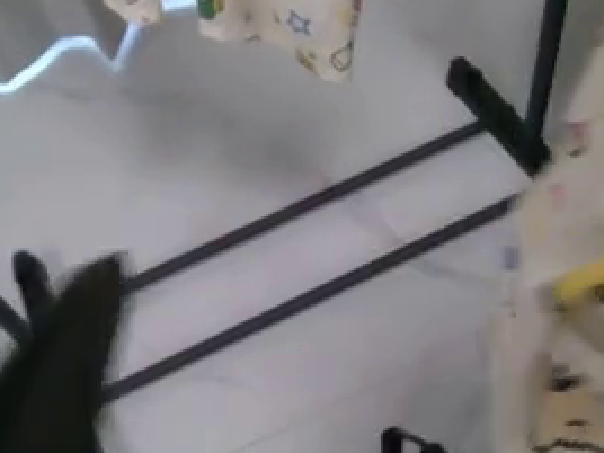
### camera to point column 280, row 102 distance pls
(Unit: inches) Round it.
That's 46in.

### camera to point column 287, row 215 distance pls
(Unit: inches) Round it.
That's 41in.

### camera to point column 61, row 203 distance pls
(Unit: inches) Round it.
That's 43in.

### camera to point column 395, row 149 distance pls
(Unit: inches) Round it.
That's 43in.

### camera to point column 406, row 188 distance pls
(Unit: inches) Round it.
That's 41in.

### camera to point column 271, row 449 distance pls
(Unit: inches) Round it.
That's 33in.

